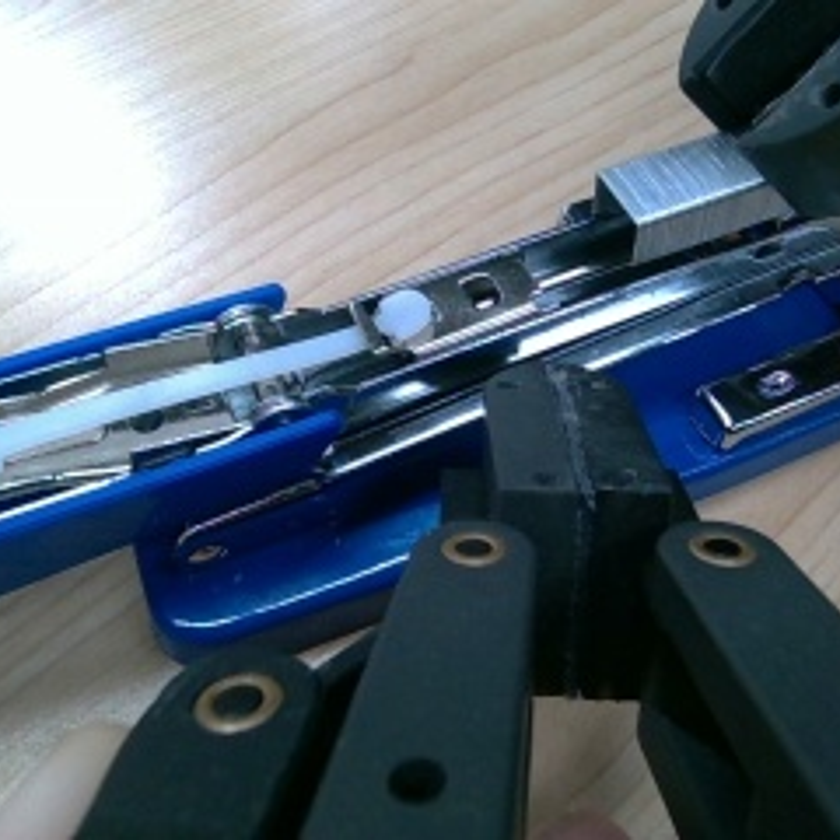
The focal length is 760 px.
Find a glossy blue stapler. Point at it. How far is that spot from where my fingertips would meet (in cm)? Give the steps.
Where the fingertips would meet: at (541, 463), depth ≈ 11.2 cm
Glossy blue stapler: at (229, 435), depth ≈ 9.1 cm
Forward = object depth - fingertip depth = 9.1 - 11.2 = -2.1 cm
Right of the fingertips ≈ -3.9 cm
Down from the fingertips ≈ -0.5 cm
Total distance = sqrt(forward^2 + right^2 + down^2) = sqrt((-2.1)^2 + (-3.9)^2 + (-0.5)^2) = 4.5 cm
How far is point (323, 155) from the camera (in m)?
0.168
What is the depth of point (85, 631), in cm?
10.7
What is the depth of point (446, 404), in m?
0.105
